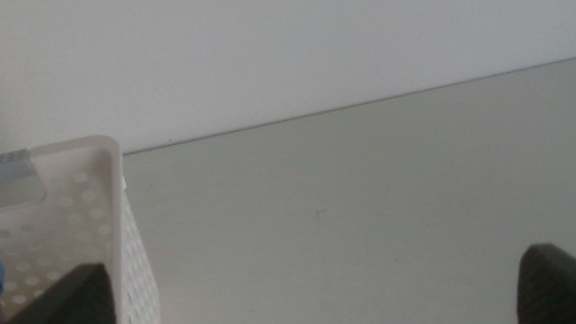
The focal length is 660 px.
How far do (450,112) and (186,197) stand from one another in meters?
0.248

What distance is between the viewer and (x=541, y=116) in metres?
0.578

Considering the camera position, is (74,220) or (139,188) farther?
(139,188)

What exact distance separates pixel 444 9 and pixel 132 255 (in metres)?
0.336

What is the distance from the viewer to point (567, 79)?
60.6 cm

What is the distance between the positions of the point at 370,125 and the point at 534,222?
0.170 m

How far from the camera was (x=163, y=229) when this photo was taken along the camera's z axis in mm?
554

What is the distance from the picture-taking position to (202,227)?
0.549 m

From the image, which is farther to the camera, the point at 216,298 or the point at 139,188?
the point at 139,188

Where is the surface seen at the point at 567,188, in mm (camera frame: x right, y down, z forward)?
(219, 21, 519)

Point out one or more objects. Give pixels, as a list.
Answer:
- white perforated plastic basket [134,264]

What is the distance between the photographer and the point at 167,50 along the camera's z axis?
0.549 metres

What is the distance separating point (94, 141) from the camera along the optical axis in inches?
16.02

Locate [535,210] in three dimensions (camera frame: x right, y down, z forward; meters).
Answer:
(0.190, 0.037, 0.509)

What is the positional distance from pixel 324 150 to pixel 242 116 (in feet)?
0.284

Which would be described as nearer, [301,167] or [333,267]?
[333,267]

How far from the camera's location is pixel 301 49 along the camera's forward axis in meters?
0.571

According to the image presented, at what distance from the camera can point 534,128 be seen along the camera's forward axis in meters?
0.569
